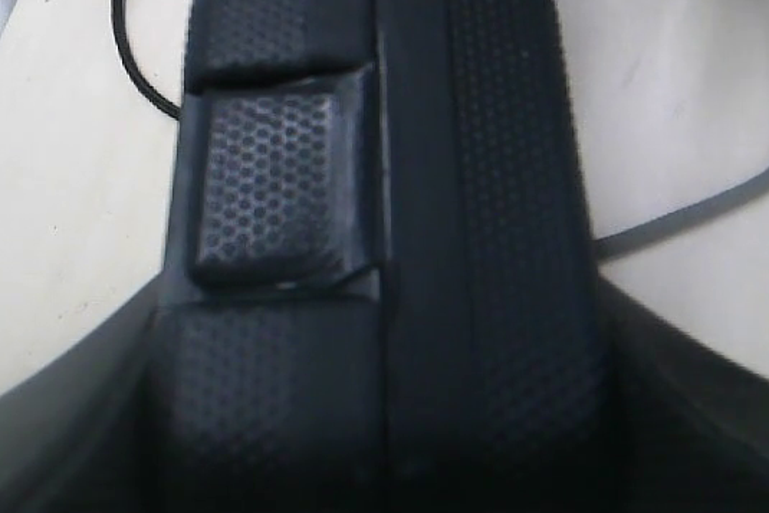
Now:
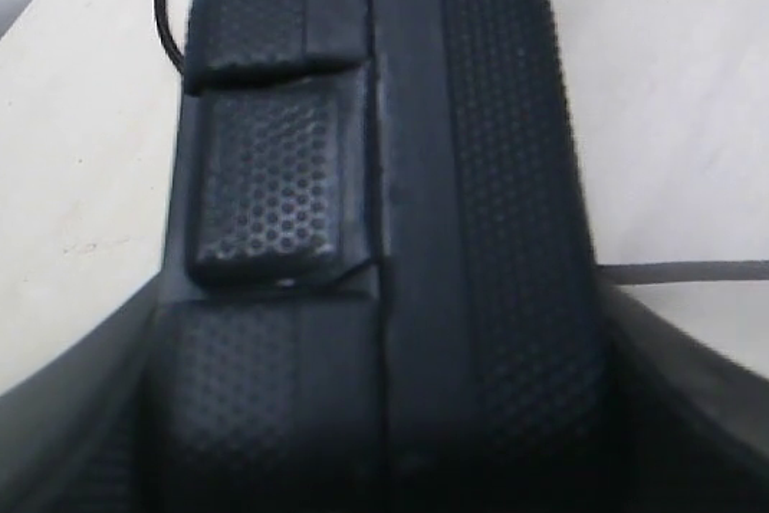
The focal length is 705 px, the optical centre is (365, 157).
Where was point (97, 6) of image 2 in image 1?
[37, 78]
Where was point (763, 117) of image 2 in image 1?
[668, 23]
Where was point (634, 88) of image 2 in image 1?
hidden
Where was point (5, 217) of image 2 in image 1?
out of view
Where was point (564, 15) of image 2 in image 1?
out of view
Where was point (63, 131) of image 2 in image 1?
[33, 204]
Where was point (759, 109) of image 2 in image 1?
[662, 17]
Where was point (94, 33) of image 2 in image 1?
[40, 104]
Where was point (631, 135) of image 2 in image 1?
hidden
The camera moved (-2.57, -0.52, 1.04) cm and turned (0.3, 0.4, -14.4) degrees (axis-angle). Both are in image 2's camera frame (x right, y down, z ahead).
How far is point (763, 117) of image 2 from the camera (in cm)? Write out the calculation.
In image 1: (668, 23)
Lens distortion: small
Without the rotation = (668, 23) rotated by (-0.3, -0.4, 14.4) degrees = (685, 106)
Disparity in x = 685 - 763 = -78 px
Pixels from centre = 685 - 365 = 320 px
Depth = (focal length × move right - pixels from centre × move ahead) / disparity = (705 × (-2.57) - 320 × 1.04) / (-78) = (-1811.85 - 332.8) / (-78) = -2144.65 / (-78) = 27.5 cm
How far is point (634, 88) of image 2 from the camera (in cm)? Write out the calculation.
In image 1: hidden, so can't triangulate
Depth ≈ 30.3 cm
